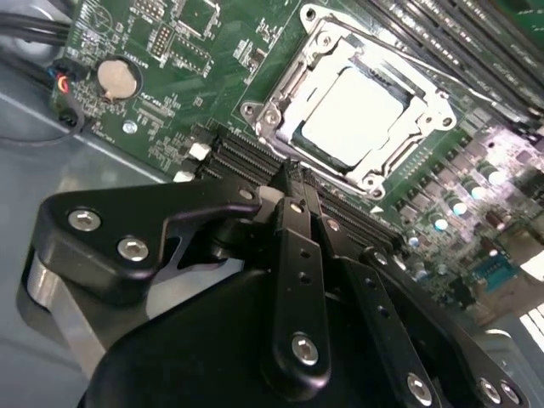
Give the depth of the cpu cover at column 276, row 106 relative to the camera. Reply in plain English.

Roughly 7.0 inches from the viewpoint.

The point at column 487, row 31 and the point at column 523, row 266: which is further from the camera? Reply in plain English.

My answer is the point at column 523, row 266.

ok so the point at column 416, row 252 and the point at column 469, row 82, which one is further away from the camera in this shot
Reply in plain English.

The point at column 416, row 252 is the farther one.

I need to know which is nearer the camera, the point at column 522, row 354 or the point at column 432, row 49. Reply in plain English.

Closer: the point at column 432, row 49

Estimate depth: the point at column 150, row 161. Reply in plain English.

Roughly 8.0 inches from the viewpoint.

How far is the cpu cover at column 276, row 106 away from the point at column 416, row 252? Reply in plain English.

5.6 inches or so.

